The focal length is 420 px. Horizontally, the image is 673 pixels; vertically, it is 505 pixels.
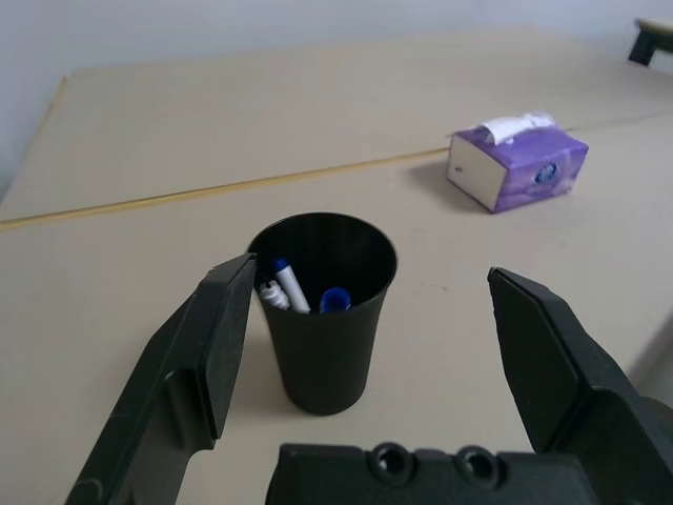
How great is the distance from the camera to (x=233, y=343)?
104 mm

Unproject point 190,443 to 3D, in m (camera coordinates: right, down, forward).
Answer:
(-0.031, 0.040, 0.088)

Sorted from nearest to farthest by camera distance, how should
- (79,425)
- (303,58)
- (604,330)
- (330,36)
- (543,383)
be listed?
(543,383), (79,425), (604,330), (303,58), (330,36)

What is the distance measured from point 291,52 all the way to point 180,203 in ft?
1.969

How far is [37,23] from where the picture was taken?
900mm

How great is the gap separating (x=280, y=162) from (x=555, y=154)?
0.322 metres

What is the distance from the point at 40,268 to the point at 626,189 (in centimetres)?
64.4

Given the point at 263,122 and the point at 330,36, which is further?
the point at 330,36

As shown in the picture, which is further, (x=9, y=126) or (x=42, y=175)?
(x=9, y=126)

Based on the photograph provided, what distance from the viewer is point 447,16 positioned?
1176mm

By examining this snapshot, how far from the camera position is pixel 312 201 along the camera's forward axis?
1.537 ft

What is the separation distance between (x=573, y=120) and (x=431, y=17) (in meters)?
0.704

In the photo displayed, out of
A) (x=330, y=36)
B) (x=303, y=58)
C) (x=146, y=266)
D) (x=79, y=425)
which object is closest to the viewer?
(x=79, y=425)

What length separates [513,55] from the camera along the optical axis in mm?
913

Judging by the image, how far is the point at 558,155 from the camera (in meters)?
0.436

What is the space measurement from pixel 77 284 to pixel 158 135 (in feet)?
1.000

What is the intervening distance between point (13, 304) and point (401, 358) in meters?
0.324

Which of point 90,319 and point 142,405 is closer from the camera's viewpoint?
point 142,405

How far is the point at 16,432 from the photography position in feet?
0.867

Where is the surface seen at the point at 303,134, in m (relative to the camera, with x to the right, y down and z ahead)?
(-0.047, -0.176, 0.599)

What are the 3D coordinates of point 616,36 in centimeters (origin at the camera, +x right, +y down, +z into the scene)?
(95.4, -74.5, 138.9)

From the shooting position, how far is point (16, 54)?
919mm

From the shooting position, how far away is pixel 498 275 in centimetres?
11.8
